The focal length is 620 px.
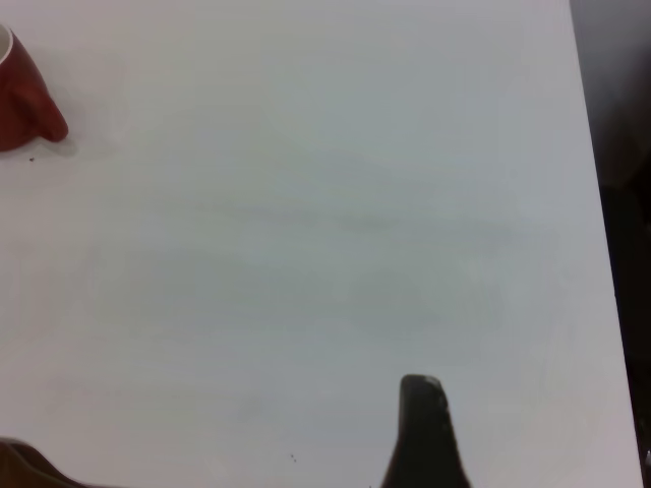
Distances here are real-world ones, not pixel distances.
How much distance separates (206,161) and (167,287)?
0.132m

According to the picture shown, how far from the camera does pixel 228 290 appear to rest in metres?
0.512

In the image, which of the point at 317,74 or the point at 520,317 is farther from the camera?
the point at 317,74

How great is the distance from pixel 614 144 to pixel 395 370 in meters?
0.921

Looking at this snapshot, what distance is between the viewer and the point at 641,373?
60.2 cm

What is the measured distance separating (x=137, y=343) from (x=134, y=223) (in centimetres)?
11.1

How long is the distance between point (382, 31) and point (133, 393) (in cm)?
45.0

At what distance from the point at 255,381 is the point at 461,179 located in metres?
0.267

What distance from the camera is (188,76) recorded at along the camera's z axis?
2.050 ft

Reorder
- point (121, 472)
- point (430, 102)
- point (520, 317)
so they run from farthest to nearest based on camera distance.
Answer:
1. point (430, 102)
2. point (520, 317)
3. point (121, 472)

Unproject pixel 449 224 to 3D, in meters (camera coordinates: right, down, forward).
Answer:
(0.115, -0.022, 0.554)

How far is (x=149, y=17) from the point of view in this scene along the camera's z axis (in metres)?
0.662

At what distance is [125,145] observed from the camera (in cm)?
57.9

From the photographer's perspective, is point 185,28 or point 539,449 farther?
point 185,28

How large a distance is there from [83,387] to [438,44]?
48.5cm

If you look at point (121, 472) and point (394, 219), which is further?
point (394, 219)

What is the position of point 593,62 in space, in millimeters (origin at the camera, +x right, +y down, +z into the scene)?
(453, -310, 1035)

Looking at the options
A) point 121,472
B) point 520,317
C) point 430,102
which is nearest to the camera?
point 121,472

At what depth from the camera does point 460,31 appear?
2.214 ft

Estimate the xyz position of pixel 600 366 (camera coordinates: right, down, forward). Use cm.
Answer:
(22.2, 9.3, 49.5)

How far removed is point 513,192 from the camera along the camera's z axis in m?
0.574

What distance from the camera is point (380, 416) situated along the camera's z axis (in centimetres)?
46.8

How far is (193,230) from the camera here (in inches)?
21.21
